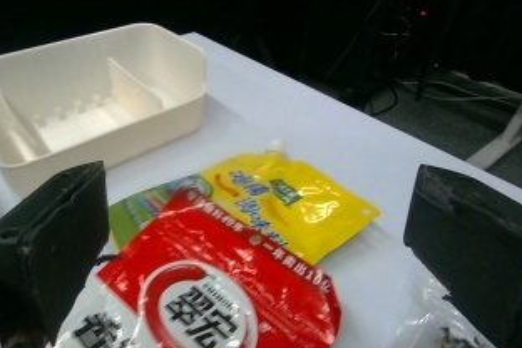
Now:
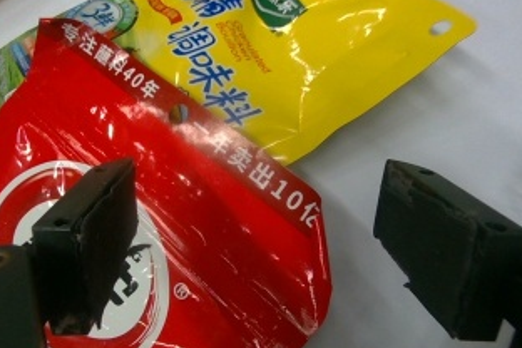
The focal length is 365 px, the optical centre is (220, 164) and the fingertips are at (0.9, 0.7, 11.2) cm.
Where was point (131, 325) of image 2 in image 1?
out of view
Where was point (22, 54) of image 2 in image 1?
[147, 202]
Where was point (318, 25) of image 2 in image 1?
[308, 205]
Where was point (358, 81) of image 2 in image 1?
[333, 232]
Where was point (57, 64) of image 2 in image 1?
[181, 210]
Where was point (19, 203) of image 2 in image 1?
[161, 283]
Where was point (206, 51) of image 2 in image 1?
[257, 212]
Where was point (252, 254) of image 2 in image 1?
[299, 307]
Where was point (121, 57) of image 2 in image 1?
[219, 210]
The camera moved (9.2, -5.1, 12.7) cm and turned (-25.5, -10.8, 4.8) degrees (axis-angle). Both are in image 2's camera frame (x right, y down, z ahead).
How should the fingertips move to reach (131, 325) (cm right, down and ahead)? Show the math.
Match in image 1: out of view, so can't triangulate
Estimated depth ≈ 12.3 cm
Right of the camera = (x − centre x) × depth / focal length = (131 − 220) × 12.3 / 365 = -3.0 cm
Down from the camera = (y − centre y) × depth / focal length = (325 − 164) × 12.3 / 365 = 5.4 cm
From the fingertips = (right, down, depth) − fingertips = (-3.0, 5.4, 12.3) − (0.9, 0.7, 11.2) = (-3.9, 4.7, 1.1) cm
Would closing now pinch that exact spot? no
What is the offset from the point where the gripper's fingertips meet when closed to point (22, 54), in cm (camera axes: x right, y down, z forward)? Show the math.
Match in image 1: (147, 202)
Lens distortion: small
Corrected for the turn = (147, 202) rotated by (25.5, 10.8, -4.8) degrees = (212, 38)
Shift in x = 212 − 22 = 190 px
Pixels from centre = 212 − 220 = -8 px
Depth = (focal length × move right − pixels from centre × move ahead) / shift = (365 × 9.2 − (-8) × 12.7) / 190 = (3358 − (-101.6)) / 190 = 3459.6 / 190 = 18.2 cm
Right of the camera = (x − centre x) × depth / focal length = (22 − 220) × 18.2 / 365 = -9.9 cm
Down from the camera = (y − centre y) × depth / focal length = (54 − 164) × 18.2 / 365 = -5.5 cm
From the fingertips = (right, down, depth) − fingertips = (-9.9, -5.5, 18.2) − (0.9, 0.7, 11.2) = (-10.8, -6.2, 7.0) cm
Would closing now pinch that exact spot? no
